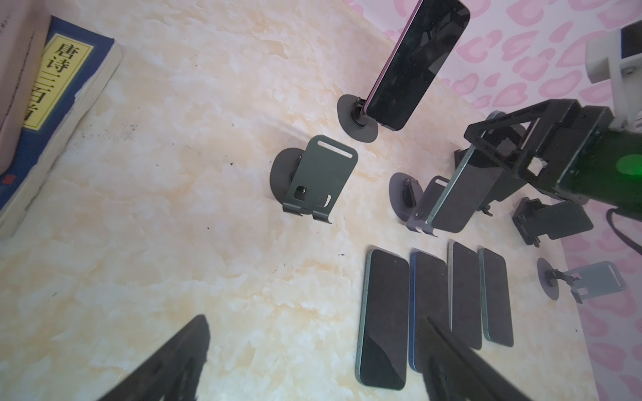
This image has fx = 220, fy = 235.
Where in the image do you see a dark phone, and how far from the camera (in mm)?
(x=461, y=194), 292mm
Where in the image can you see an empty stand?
(x=319, y=180)
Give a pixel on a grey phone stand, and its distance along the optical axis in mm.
(x=422, y=208), 324mm
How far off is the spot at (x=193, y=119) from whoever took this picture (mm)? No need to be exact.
Approx. 252mm
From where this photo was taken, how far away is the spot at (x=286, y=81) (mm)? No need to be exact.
Approx. 327mm
